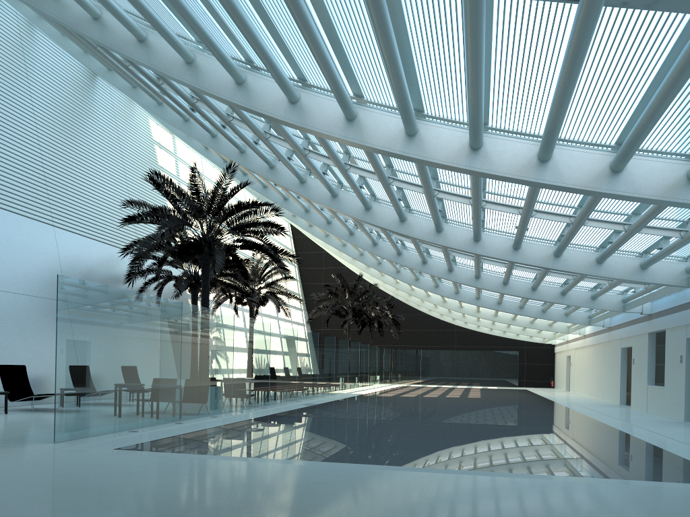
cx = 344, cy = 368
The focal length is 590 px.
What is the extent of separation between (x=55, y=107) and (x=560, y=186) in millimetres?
19297

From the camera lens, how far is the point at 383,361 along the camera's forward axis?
132ft

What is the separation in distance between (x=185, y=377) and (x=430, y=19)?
9.25 meters

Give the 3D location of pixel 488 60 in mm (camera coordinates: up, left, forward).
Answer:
(3476, -1617, 6636)

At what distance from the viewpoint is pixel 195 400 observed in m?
13.7

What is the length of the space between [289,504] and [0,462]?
4.24 m

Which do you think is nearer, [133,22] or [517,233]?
[133,22]

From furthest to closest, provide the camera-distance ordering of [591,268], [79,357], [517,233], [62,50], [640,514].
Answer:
[62,50]
[591,268]
[517,233]
[79,357]
[640,514]

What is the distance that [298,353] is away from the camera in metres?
21.5

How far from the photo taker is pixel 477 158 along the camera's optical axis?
27.4 ft

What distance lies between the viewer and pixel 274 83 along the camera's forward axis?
903cm

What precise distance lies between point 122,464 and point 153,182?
11.1 meters

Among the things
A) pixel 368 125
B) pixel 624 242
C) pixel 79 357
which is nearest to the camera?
pixel 368 125

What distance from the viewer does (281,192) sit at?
21102mm

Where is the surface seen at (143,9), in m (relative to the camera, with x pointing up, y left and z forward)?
(4.86, 2.73, 7.96)

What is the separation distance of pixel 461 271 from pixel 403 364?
956 inches

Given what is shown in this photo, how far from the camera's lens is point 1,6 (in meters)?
18.9

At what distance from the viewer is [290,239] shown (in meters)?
46.8

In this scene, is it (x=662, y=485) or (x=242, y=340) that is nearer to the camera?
(x=662, y=485)

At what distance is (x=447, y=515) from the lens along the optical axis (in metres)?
5.22

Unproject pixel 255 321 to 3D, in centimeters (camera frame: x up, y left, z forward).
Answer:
(136, 264, 1725)

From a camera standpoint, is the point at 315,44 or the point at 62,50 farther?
the point at 62,50

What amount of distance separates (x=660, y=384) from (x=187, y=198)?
16.9 m
